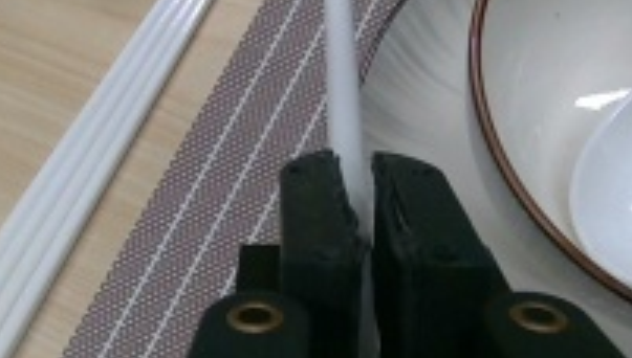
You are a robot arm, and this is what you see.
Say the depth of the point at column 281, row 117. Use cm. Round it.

23 cm.

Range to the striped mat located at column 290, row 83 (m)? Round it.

0.23 m.

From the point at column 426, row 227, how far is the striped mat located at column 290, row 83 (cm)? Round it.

16 cm.

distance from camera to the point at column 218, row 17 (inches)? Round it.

10 in.

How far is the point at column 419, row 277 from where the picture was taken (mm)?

74 mm.

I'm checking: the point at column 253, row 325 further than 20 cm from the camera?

No.

